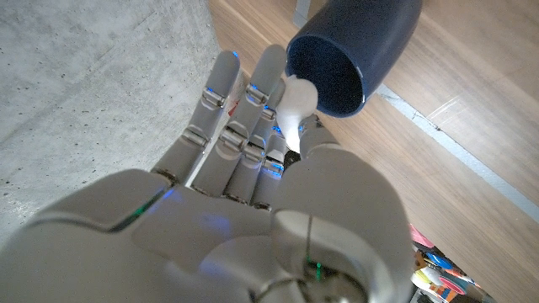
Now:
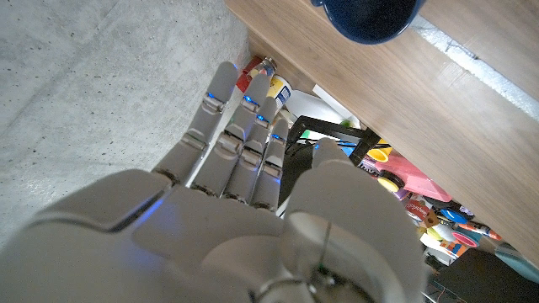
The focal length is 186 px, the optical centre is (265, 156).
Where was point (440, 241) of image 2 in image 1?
[430, 284]
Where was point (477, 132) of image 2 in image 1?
[448, 191]
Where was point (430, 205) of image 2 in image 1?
[416, 248]
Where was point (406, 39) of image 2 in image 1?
[378, 104]
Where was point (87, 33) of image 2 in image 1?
[78, 74]
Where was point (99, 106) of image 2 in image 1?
[84, 138]
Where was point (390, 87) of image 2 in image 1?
[367, 139]
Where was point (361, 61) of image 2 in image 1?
hidden
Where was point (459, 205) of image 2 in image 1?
[442, 253]
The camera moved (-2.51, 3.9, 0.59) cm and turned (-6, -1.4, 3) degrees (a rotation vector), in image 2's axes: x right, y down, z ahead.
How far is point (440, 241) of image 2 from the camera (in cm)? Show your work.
Match in image 1: (430, 284)
Lens distortion: small, but non-square pixels can throw off triangulation
Depth by eye: about 92.3 cm
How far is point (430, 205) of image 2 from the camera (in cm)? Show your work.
Match in image 1: (416, 248)
Lens distortion: small, but non-square pixels can throw off triangulation
Depth by eye: about 67.1 cm
